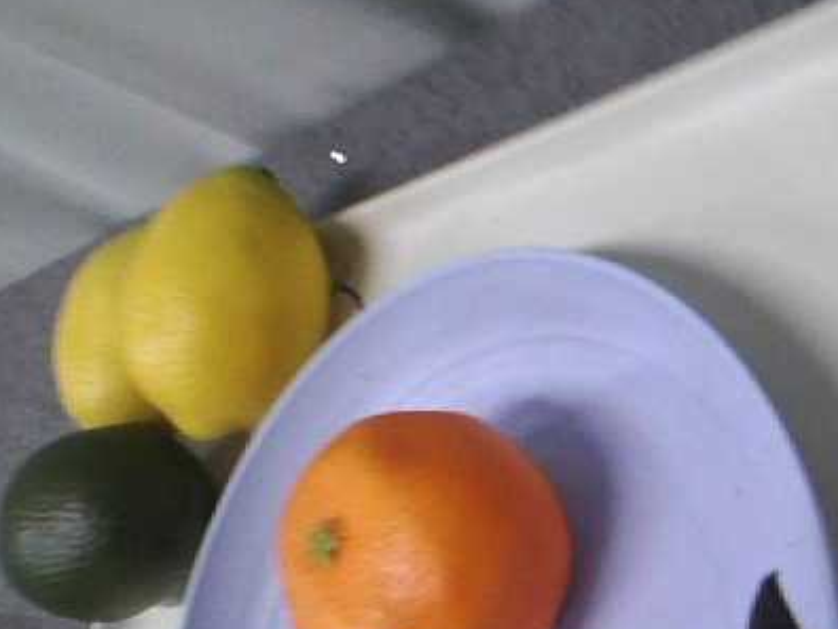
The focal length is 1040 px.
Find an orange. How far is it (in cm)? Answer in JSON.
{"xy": [424, 532], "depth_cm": 22.1}
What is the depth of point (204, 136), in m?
0.429
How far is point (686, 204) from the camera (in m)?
0.274
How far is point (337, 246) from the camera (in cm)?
36.9
